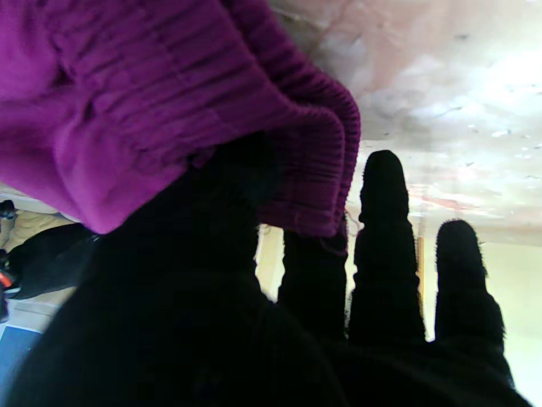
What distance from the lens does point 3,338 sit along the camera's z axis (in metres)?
0.818

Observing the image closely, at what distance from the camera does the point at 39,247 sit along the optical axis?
294mm

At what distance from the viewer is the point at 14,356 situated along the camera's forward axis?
0.802 metres

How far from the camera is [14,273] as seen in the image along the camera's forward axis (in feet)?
0.937

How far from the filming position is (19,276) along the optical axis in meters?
0.287

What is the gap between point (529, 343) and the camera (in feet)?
1.285

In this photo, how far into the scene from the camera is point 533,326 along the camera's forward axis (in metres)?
0.392

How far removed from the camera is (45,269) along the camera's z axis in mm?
293
